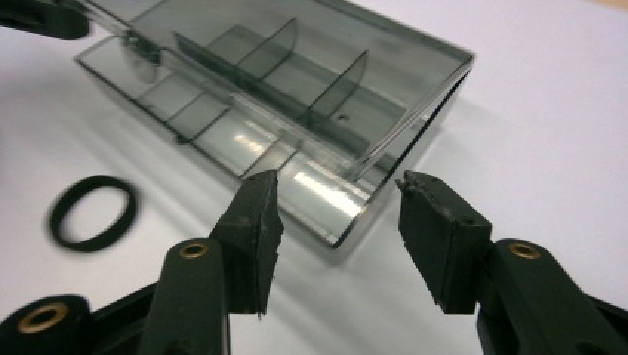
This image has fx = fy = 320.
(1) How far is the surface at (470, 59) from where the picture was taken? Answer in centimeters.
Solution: 16.5
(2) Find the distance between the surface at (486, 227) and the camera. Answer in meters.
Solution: 0.069
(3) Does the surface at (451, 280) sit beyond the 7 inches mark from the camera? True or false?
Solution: False.
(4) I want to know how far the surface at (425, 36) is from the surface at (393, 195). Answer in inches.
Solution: 3.5
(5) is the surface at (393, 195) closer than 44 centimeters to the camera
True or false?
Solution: True.
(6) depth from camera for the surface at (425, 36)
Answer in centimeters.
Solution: 17.6
